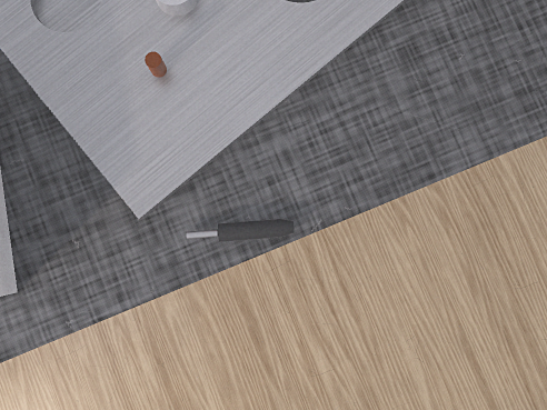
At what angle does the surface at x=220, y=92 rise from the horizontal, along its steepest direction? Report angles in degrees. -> 0
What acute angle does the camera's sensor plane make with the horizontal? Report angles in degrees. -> 3
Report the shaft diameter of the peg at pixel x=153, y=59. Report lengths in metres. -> 0.009
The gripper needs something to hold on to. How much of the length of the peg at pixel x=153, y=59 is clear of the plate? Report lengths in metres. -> 0.023
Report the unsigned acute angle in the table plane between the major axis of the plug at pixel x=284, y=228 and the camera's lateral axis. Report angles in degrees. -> 4
